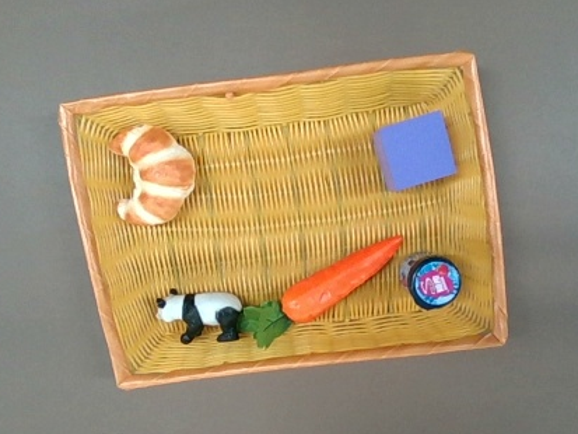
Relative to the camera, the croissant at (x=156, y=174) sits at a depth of 54.0 centimetres.
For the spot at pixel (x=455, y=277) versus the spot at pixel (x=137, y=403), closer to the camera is the spot at pixel (x=455, y=277).
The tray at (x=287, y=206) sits 58.2 centimetres from the camera.
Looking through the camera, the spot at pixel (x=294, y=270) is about 58.3 centimetres away.
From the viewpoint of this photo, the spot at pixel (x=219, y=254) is 58.8 centimetres away.
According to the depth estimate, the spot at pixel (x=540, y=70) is 56.3 centimetres from the camera.
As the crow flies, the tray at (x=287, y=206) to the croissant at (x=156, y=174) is 13.8 centimetres.
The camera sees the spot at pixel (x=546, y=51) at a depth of 56.2 centimetres.
